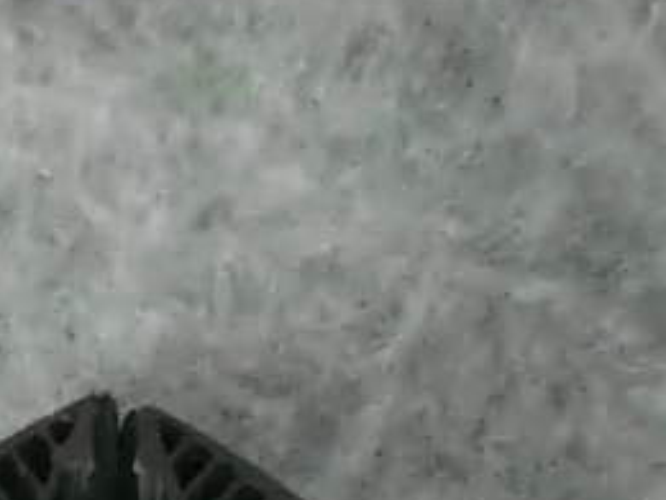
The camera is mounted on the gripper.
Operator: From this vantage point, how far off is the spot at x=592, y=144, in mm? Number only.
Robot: 150
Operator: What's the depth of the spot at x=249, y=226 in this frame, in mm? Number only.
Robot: 136
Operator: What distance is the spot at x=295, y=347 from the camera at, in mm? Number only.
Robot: 137
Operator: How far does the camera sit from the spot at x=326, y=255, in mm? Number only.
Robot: 139
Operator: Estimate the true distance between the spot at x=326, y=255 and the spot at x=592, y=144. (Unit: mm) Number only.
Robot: 37
